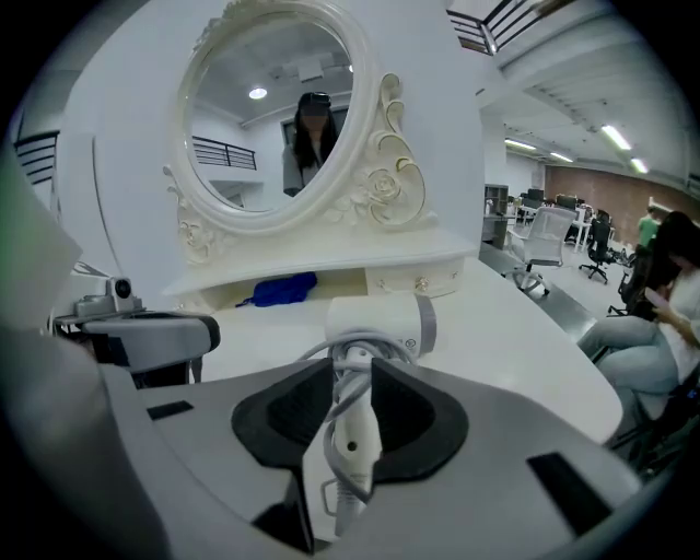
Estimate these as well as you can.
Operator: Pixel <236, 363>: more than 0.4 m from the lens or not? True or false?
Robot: false
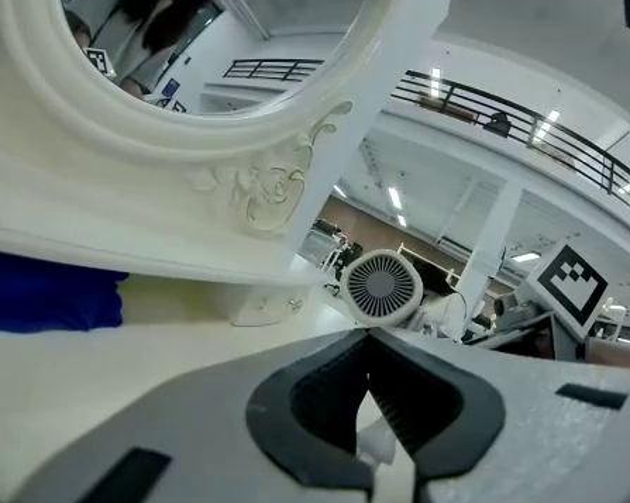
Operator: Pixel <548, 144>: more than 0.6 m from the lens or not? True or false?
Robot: true
